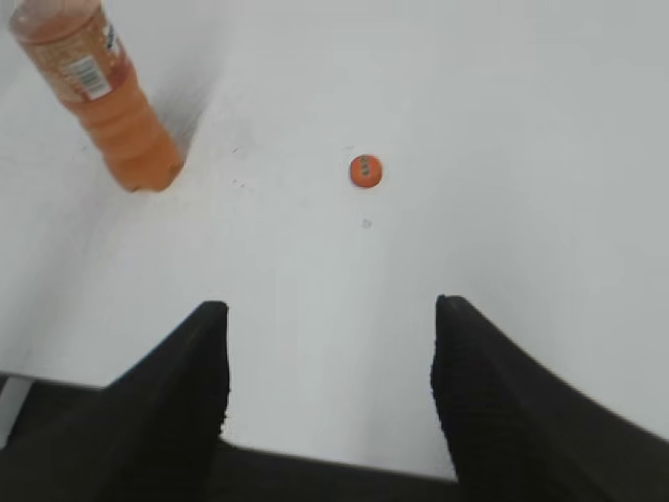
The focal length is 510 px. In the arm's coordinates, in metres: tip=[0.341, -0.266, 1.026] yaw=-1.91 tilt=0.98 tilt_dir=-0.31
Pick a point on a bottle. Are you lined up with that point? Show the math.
Bottle: pixel (68, 37)
Where the gripper would land, going straight down: (343, 478)
Offset right in the image ≈ -0.172 m
Offset up in the image ≈ 0.246 m
Image right, in the arm's axes = (cos(yaw), sin(yaw)) = (cos(-1.91), sin(-1.91)) = (-0.333, -0.943)
Image up, in the arm's axes = (-sin(yaw), cos(yaw)) = (0.943, -0.333)
Move = offset right × image right + offset up × image up = -0.172 × (-0.333, -0.943) + 0.246 × (0.943, -0.333) = (0.289, 0.080) m
Target = tip + move = (0.341, -0.266) + (0.289, 0.080) = (0.630, -0.186) m
Length of the move = √(0.289² + 0.080²) = 0.300 m
Lined up (within 0.02 m)? 0.300 ≥ 0.02, so no
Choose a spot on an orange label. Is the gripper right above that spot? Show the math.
Orange label: pixel (85, 65)
Where the gripper would land, going straight down: (343, 478)
Offset right in the image ≈ -0.171 m
Offset up in the image ≈ 0.247 m
Image right, in the arm's axes = (cos(yaw), sin(yaw)) = (cos(-1.91), sin(-1.91)) = (-0.333, -0.943)
Image up, in the arm's axes = (-sin(yaw), cos(yaw)) = (0.943, -0.333)
Move = offset right × image right + offset up × image up = -0.171 × (-0.333, -0.943) + 0.247 × (0.943, -0.333) = (0.290, 0.079) m
Target = tip + move = (0.341, -0.266) + (0.290, 0.079) = (0.631, -0.187) m
Length of the move = √(0.290² + 0.079²) = 0.301 m
Lined up (within 0.02 m)? 0.301 ≥ 0.02, so no
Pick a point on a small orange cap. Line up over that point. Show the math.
Small orange cap: pixel (366, 167)
Where the gripper would land, going straight down: (343, 478)
Offset right in the image ≈ 0.026 m
Offset up in the image ≈ 0.248 m
Image right, in the arm's axes = (cos(yaw), sin(yaw)) = (cos(-1.91), sin(-1.91)) = (-0.333, -0.943)
Image up, in the arm's axes = (-sin(yaw), cos(yaw)) = (0.943, -0.333)
Move = offset right × image right + offset up × image up = 0.026 × (-0.333, -0.943) + 0.248 × (0.943, -0.333) = (0.225, -0.107) m
Target = tip + move = (0.341, -0.266) + (0.225, -0.107) = (0.566, -0.373) m
Length of the move = √(0.225² + (-0.107)²) = 0.249 m
Lined up before moving (within 0.02 m)? 0.249 ≥ 0.02, so no
